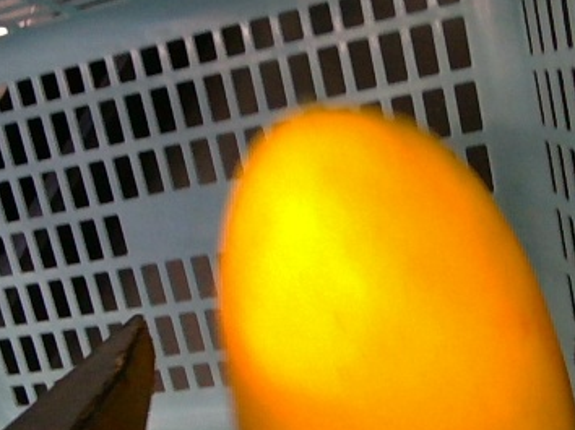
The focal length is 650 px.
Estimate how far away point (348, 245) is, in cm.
8.6
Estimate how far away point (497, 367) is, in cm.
8.5
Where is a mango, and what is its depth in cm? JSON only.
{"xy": [389, 325], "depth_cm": 8.3}
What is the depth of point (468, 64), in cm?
27.7
